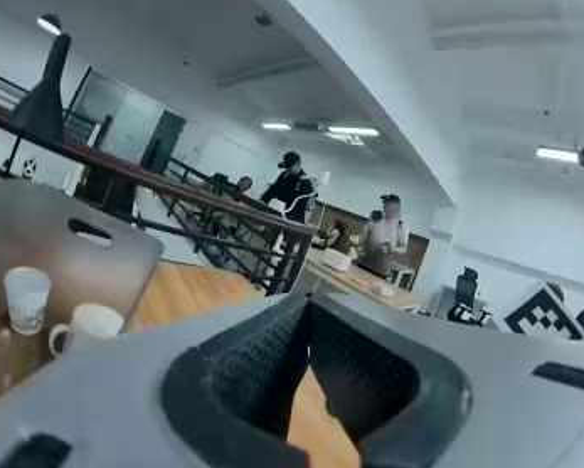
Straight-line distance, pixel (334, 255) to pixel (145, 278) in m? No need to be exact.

1.8 metres.

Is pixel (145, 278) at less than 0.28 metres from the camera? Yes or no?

No.

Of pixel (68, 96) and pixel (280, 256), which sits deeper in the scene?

Pixel (68, 96).

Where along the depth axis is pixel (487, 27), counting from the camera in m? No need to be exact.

1.5 metres.

